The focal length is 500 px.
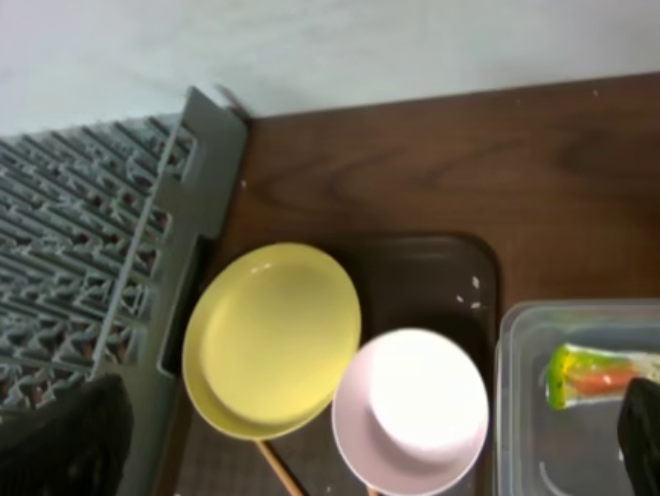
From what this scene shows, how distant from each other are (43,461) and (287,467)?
39.1cm

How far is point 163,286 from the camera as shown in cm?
50.8

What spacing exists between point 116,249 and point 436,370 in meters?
0.41

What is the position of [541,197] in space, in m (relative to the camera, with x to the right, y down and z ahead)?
(0.195, -0.046, 0.439)

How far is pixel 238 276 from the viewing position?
52.6 cm

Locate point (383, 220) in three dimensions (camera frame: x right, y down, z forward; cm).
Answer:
(5.5, -2.8, 49.8)

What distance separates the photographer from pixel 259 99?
59.6 cm

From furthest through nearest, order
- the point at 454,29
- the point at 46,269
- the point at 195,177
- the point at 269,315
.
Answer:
the point at 46,269 → the point at 195,177 → the point at 269,315 → the point at 454,29

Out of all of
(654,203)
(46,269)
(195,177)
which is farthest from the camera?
(46,269)

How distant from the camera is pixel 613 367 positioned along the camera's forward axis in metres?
0.34

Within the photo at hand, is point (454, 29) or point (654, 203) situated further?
point (454, 29)

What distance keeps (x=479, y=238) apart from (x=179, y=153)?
31.9cm

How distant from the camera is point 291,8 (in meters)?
0.46

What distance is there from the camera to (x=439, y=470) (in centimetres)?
36.9

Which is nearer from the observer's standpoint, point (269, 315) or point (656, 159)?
point (656, 159)

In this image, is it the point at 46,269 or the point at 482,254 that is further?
the point at 46,269

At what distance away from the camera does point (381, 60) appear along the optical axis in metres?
0.50

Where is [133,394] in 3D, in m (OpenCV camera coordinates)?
(-0.179, 0.134, 0.470)

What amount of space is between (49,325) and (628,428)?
0.64 meters

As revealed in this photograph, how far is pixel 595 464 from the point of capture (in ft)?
1.11

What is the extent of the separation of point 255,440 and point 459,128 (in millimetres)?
362

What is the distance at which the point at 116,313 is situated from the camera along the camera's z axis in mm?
458

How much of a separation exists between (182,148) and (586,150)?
405 millimetres
